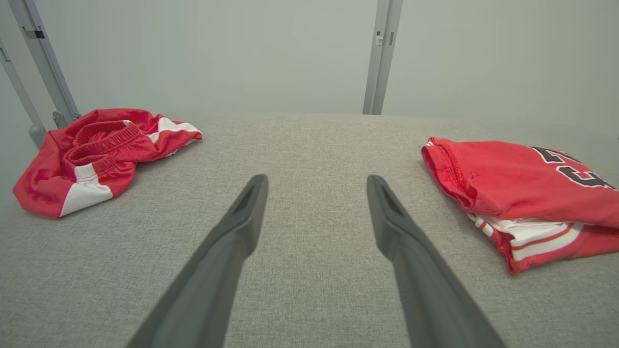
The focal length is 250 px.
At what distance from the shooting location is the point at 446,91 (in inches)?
31.51

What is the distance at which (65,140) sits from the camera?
0.311 m

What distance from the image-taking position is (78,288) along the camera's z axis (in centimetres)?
19.6

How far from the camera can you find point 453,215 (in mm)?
263

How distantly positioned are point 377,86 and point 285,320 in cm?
76.3

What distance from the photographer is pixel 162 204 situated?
10.58 inches

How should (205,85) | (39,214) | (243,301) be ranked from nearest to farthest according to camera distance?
(243,301), (39,214), (205,85)

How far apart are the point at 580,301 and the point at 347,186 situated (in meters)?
0.231

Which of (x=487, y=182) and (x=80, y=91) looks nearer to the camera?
(x=487, y=182)

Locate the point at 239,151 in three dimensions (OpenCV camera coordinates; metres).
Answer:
(-0.101, -0.033, 0.357)

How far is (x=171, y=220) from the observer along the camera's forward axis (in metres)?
0.250

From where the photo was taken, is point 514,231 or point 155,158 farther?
point 155,158

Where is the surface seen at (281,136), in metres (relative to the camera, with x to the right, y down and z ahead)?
(-0.045, -0.061, 0.398)

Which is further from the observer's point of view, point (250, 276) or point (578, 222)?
point (578, 222)

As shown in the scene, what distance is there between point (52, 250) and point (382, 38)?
2.680ft

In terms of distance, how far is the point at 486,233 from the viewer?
23.4 cm

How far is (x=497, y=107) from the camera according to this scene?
0.826 meters

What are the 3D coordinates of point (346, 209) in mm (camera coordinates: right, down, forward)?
(40, 37, 267)

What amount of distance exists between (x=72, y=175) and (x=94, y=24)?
705mm

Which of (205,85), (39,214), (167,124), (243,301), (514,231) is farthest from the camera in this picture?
(205,85)

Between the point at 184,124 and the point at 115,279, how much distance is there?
0.242 meters

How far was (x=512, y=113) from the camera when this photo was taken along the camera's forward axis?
0.837 m

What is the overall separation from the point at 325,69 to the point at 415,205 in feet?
1.996
